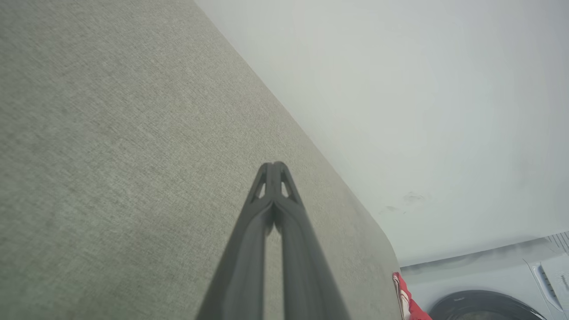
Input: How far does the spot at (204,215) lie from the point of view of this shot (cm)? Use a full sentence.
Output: In this image, the depth of the spot at (204,215) is roughly 18 centimetres.
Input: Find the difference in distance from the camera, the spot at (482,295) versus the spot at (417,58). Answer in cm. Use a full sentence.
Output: Relative to the spot at (417,58), the spot at (482,295) is further back by 32 centimetres.
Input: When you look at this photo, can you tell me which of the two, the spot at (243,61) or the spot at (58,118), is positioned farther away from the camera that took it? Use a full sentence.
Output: Between the spot at (243,61) and the spot at (58,118), the one lying at greater depth is the spot at (243,61).
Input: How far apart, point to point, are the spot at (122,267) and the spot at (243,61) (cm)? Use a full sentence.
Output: From the spot at (122,267) to the spot at (243,61) it is 36 centimetres.
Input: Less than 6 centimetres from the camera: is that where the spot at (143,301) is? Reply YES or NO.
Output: NO
